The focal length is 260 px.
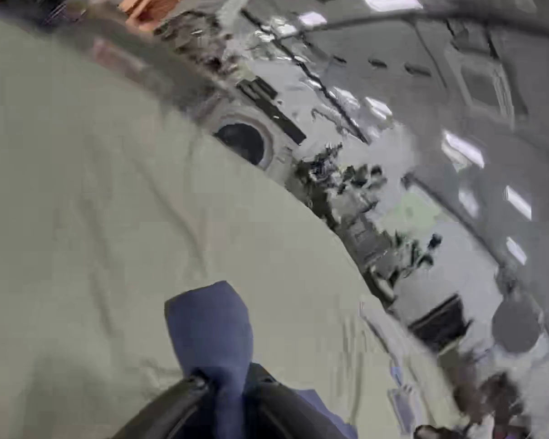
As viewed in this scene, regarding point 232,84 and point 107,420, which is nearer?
point 107,420

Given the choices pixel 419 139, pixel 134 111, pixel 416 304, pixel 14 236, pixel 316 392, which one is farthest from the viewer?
pixel 419 139

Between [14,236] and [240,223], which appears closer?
[14,236]

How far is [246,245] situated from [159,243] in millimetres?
232

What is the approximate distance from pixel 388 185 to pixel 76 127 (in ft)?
25.369

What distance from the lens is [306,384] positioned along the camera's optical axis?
1.250ft

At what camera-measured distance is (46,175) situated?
242mm

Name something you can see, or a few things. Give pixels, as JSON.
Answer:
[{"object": "cloth", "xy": [210, 336]}]

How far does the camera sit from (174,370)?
0.748ft

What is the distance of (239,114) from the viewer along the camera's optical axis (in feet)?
4.864

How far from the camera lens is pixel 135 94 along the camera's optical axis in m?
0.693

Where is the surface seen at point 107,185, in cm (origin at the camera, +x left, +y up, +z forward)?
(24.6, 5.8, 33.0)

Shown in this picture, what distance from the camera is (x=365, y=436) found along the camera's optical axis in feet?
1.263

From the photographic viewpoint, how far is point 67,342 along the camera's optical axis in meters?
0.157

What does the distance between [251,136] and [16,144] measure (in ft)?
4.796

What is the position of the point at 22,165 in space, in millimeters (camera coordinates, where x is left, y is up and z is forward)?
(310, 83, 217)

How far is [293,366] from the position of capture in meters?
0.389

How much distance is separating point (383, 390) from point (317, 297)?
336 millimetres
